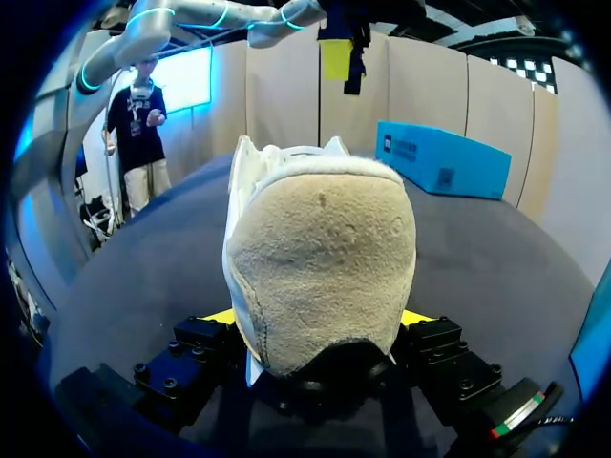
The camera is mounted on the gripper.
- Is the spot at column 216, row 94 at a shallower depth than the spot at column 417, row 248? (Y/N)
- N
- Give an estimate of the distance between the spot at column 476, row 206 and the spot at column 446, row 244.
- 23 cm
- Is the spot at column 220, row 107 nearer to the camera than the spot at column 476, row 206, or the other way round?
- the spot at column 476, row 206
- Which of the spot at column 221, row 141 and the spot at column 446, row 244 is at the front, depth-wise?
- the spot at column 446, row 244
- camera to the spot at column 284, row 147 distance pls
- 171 cm
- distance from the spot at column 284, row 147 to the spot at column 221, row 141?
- 68 cm
